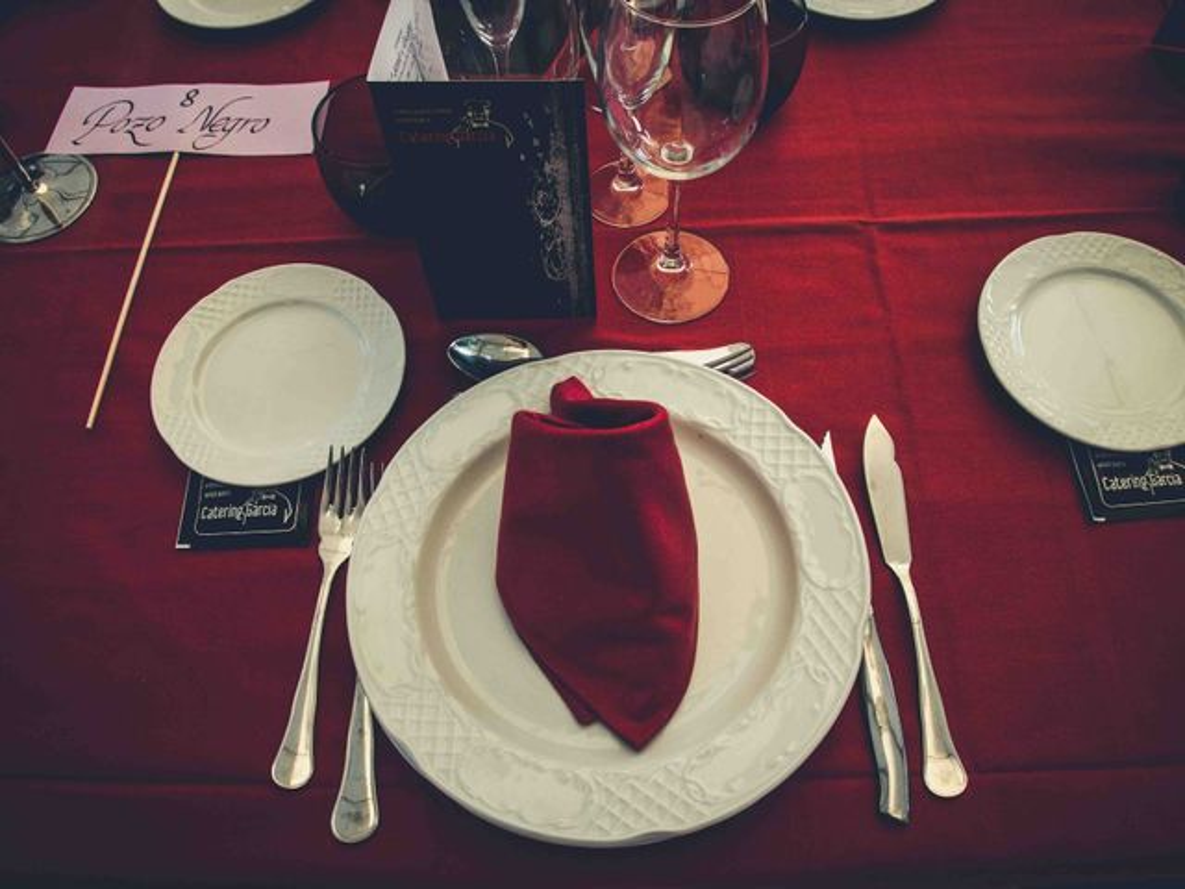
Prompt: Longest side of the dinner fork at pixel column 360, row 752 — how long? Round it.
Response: 8 inches

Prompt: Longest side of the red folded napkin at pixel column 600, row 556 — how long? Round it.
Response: 8 inches

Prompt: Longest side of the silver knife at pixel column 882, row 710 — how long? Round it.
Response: 8 inches

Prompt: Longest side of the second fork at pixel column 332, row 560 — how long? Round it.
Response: 8 inches

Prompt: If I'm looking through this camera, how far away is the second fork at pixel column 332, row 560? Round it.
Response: 26 inches

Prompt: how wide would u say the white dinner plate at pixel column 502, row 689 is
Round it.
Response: 11 inches

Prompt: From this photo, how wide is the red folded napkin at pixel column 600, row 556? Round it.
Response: 4 inches

